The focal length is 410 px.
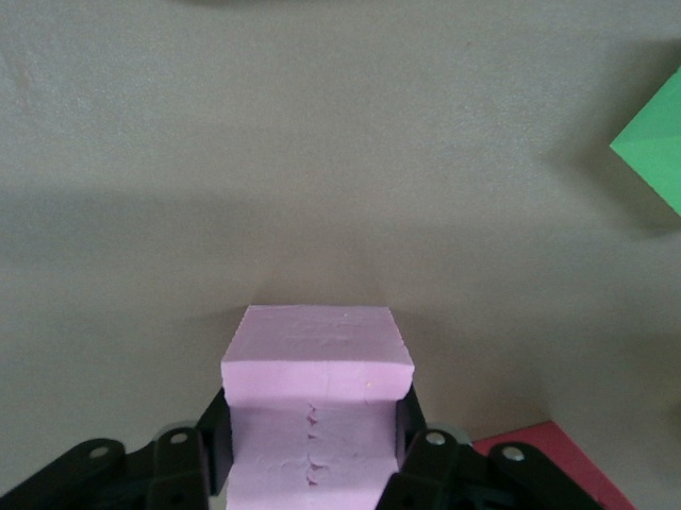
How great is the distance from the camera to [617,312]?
19.7cm

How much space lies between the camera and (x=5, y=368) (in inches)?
7.20

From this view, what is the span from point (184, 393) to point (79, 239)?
0.082 metres

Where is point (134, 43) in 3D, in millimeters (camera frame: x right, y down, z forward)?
(-82, -85, 160)

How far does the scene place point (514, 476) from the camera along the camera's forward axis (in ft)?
0.321

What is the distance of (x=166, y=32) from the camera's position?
16.0 cm

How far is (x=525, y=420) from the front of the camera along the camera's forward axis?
0.205 metres

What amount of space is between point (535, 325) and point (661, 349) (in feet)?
0.223

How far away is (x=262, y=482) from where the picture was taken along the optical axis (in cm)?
13.7

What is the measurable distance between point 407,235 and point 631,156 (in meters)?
0.102

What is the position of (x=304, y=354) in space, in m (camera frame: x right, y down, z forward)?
(-0.013, 0.032, 0.137)

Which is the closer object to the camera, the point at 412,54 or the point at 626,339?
the point at 412,54

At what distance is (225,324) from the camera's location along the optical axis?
7.29 inches

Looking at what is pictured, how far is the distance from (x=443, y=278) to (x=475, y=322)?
0.027 meters

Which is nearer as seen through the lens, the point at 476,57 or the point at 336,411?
the point at 336,411

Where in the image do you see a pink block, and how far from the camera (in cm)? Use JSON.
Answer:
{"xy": [316, 398], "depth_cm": 13.5}

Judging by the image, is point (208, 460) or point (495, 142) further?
point (495, 142)

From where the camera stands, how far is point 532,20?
168mm
